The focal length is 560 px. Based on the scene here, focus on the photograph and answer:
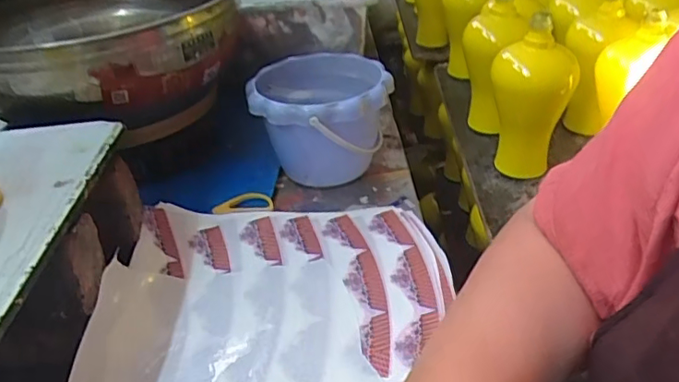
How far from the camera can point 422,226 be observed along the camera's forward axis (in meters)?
0.57

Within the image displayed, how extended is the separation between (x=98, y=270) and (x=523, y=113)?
1.713 feet

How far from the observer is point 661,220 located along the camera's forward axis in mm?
238

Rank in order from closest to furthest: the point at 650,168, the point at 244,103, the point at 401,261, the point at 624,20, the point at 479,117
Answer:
the point at 650,168 → the point at 401,261 → the point at 244,103 → the point at 624,20 → the point at 479,117

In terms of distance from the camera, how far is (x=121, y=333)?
42.0 cm

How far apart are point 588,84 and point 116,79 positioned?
0.63 metres

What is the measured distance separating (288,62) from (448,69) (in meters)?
0.53

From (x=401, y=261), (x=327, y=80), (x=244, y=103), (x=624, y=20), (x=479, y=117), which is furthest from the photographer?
(x=479, y=117)

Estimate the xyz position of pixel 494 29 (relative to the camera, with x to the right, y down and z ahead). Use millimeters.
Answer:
(219, -227, 787)

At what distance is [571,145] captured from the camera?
0.85 metres

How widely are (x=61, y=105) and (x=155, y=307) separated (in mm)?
219

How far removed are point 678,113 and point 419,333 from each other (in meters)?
0.27

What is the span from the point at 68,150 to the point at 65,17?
353 mm

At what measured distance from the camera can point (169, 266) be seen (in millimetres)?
512

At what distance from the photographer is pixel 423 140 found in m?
1.47

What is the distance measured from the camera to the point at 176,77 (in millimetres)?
557

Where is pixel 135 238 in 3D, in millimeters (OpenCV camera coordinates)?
(-182, 42, 495)

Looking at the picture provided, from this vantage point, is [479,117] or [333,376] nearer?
[333,376]

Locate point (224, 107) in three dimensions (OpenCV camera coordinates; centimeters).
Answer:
(-12.4, -9.0, 60.1)

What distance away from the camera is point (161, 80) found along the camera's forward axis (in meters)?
0.54

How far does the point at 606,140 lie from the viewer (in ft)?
0.96

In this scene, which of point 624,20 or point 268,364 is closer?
point 268,364

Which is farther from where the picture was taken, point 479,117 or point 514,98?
point 479,117
